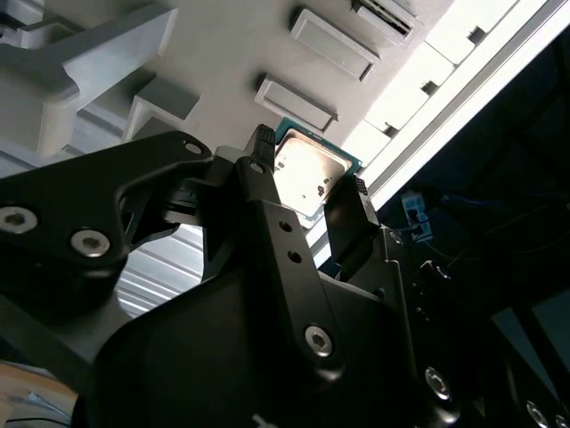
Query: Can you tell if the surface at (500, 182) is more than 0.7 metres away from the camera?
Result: Yes.
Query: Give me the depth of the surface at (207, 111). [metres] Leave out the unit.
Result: 0.258
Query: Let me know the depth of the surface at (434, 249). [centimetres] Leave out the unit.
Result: 141.8
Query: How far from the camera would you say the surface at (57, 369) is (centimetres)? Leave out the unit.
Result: 6.1
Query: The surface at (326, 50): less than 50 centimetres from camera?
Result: Yes.
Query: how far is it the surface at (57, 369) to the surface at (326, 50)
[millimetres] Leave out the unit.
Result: 214
